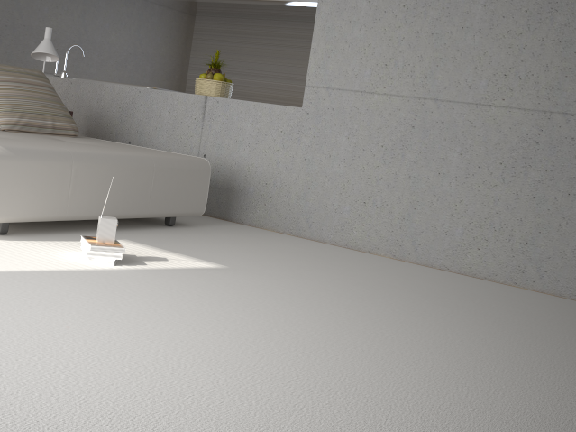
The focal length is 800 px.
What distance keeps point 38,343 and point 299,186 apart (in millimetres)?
3830

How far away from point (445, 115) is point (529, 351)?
7.91ft

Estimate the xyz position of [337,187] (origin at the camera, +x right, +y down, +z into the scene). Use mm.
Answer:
(377, -223, 6148)

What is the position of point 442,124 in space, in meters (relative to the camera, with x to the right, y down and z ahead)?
(1.09, -0.65, 5.73)

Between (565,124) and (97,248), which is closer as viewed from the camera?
(97,248)

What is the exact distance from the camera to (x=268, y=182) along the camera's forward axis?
646 centimetres

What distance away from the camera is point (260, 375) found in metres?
2.71

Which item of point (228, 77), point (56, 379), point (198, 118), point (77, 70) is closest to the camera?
point (56, 379)

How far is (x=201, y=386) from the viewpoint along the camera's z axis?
2504mm

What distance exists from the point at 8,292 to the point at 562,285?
3.63m

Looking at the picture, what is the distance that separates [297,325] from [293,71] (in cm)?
790

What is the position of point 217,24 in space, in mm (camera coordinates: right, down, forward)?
(-1036, -2822, 11601)

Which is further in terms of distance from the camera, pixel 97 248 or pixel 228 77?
pixel 228 77

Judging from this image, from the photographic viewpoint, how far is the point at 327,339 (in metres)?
3.32

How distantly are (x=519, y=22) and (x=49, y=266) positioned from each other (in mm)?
3528

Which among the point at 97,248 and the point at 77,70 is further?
the point at 77,70

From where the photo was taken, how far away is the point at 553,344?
3.90 meters

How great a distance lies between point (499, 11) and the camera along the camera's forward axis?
551cm

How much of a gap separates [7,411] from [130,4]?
30.3ft

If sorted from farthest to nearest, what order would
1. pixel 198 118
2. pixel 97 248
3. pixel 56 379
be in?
pixel 198 118 → pixel 97 248 → pixel 56 379

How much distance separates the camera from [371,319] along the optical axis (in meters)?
3.82

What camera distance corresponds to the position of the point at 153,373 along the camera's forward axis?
8.35ft

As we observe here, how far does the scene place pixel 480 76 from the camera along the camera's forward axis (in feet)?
18.3
